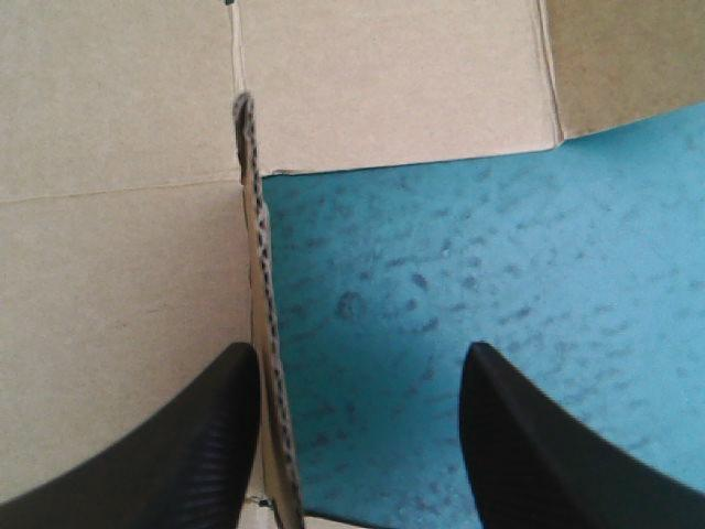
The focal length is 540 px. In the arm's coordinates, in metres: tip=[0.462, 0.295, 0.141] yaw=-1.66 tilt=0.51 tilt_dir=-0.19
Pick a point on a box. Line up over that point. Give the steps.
Box: at (136, 223)
Going straight down, the gripper lands at: (344, 362)
Error right in the picture: about -0.070 m
Error up in the picture: about 0.043 m
Picture right, in the arm's axes = (cos(yaw), sin(yaw)) = (cos(-1.66), sin(-1.66)) = (-0.089, -0.996)
Picture up, in the arm's axes = (-sin(yaw), cos(yaw)) = (0.996, -0.089)
Move = error right * picture right + error up * picture up = -0.070 * (-0.089, -0.996) + 0.043 * (0.996, -0.089) = (0.049, 0.066) m
New position = tip + move = (0.462, 0.295) + (0.049, 0.066) = (0.511, 0.361) m
Length of the move = sqrt(0.049^2 + 0.066^2) = 0.082 m
Lined up before moving (within 0.02 m)? 0.082 >= 0.02, so no
